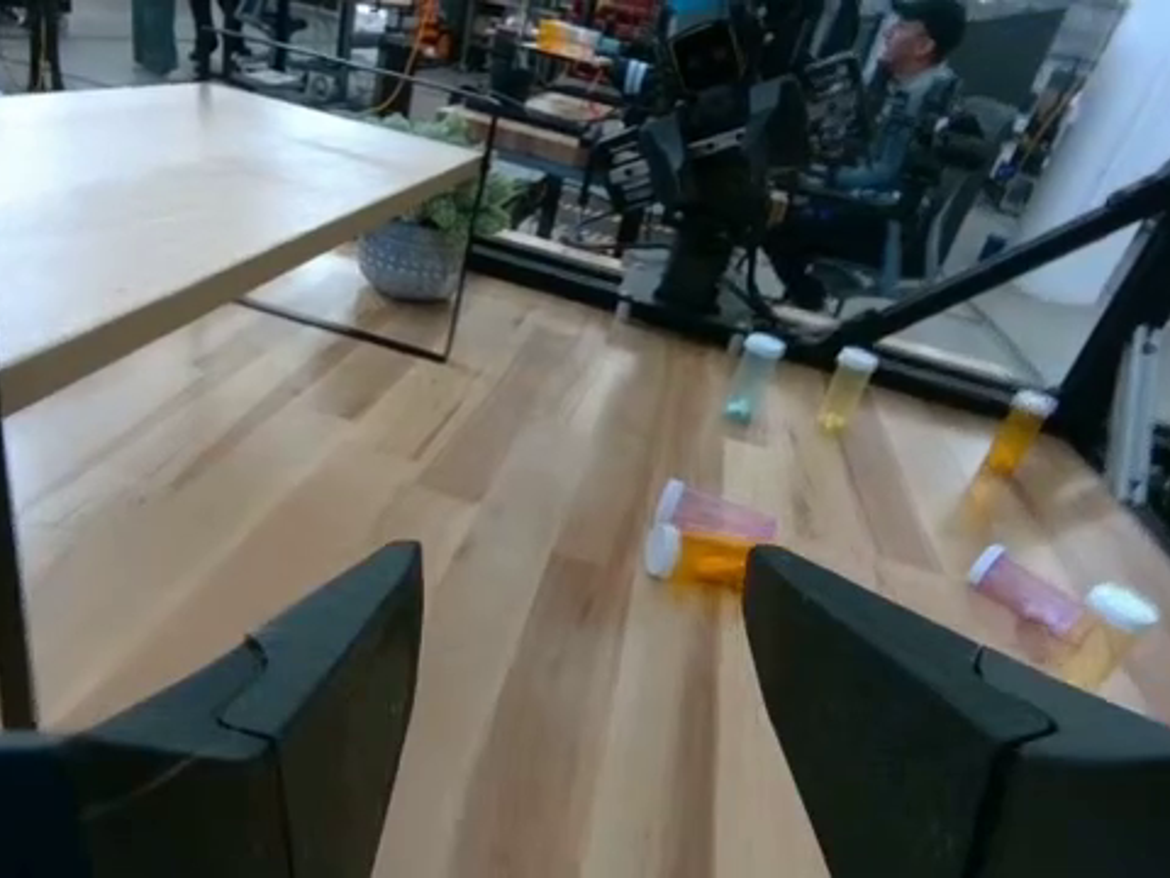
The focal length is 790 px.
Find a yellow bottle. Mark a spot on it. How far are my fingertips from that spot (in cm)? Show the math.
Where the fingertips would meet: at (600, 583), depth ≈ 11.0 cm
Yellow bottle: at (1034, 406), depth ≈ 58.7 cm
Forward = object depth - fingertip depth = 58.7 - 11.0 = 47.7 cm
Right of the fingertips ≈ 37.0 cm
Down from the fingertips ≈ -4.8 cm
Straight-line distance = √(forward² + right² + down²) = √(47.7² + 37.0² + (-4.8)²) = 60.6 cm
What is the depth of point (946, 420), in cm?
68.2
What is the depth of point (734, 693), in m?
0.345
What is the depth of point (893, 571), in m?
0.454
